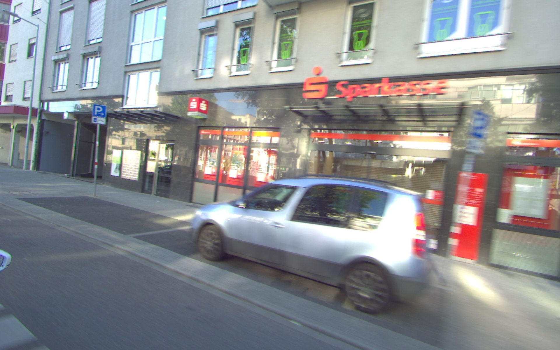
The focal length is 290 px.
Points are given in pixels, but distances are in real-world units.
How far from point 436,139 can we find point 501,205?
6.62 ft

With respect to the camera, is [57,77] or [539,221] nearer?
[539,221]

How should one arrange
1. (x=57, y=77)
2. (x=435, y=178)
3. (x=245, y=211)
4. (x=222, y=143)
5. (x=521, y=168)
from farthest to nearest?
(x=57, y=77)
(x=435, y=178)
(x=222, y=143)
(x=521, y=168)
(x=245, y=211)

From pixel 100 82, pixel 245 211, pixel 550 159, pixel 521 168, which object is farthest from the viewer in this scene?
pixel 100 82

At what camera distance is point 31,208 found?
297 inches

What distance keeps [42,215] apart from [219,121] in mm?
5883

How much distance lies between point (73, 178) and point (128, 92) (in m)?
6.55

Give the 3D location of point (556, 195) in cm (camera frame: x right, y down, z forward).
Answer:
(606, 26, 635)

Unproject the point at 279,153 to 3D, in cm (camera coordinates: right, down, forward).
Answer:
(-7, -92, 936)

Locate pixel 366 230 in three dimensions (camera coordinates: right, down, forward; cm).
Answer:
(105, 57, 357)

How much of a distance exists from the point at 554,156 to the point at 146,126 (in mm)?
13979

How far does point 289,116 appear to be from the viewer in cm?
919

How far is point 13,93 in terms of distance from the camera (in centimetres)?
2031

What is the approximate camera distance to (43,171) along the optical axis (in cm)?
1843

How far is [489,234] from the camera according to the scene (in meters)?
6.51

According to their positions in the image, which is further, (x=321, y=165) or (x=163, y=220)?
(x=321, y=165)

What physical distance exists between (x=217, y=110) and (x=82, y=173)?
11.9m

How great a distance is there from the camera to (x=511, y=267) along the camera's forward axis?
638 cm

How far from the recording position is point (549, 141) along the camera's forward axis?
6863mm

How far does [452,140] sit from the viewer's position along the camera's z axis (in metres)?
6.99

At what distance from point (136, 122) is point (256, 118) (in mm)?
6768

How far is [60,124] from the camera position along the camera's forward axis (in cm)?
1897

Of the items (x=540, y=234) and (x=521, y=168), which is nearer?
(x=540, y=234)
